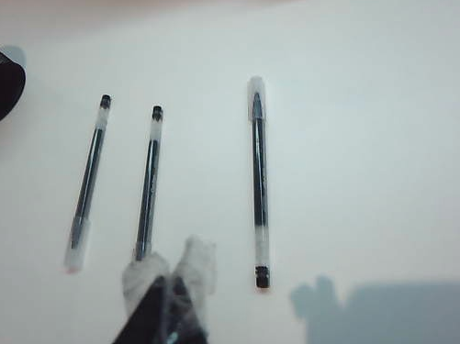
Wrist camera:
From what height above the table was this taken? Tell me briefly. It's 257 mm up.
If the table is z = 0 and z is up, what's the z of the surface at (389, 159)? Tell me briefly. Its height is 0 mm.
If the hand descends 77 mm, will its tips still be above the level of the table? yep
